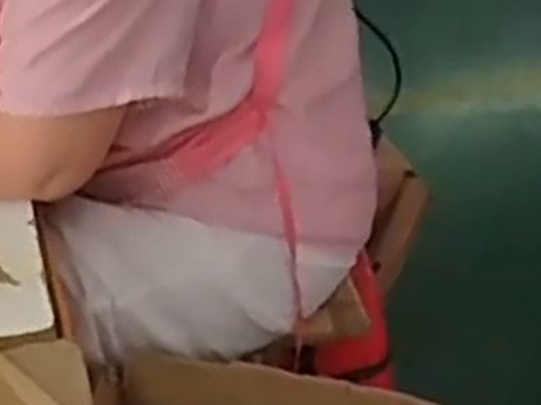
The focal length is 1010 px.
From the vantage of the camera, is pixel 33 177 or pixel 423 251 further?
pixel 423 251

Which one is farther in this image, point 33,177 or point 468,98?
point 468,98

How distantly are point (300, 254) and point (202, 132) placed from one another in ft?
0.49

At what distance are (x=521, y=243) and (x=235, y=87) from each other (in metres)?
1.13

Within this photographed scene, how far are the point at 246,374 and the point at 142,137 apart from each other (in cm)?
20.4

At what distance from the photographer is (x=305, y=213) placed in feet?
2.75

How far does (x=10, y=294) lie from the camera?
0.65m

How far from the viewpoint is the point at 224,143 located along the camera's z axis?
2.548 ft

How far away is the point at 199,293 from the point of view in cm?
81.2

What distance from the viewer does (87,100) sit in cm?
69.8

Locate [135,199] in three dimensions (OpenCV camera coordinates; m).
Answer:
(-0.110, -0.002, 0.812)

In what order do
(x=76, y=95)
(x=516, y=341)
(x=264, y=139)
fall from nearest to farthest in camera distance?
(x=76, y=95) → (x=264, y=139) → (x=516, y=341)

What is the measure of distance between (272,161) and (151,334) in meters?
0.17

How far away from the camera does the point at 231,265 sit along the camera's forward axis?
0.82 metres

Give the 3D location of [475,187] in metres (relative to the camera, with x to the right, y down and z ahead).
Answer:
(0.379, -0.028, 1.938)

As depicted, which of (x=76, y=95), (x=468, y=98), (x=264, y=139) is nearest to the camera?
(x=76, y=95)

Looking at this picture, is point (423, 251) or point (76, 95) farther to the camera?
point (423, 251)

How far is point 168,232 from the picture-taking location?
81.5 centimetres

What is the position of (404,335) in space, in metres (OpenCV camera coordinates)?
(0.216, 0.217, 1.682)

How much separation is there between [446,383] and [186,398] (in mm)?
941

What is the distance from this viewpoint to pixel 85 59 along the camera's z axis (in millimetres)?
712

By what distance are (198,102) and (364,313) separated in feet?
0.93

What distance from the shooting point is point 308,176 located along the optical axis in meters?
0.83
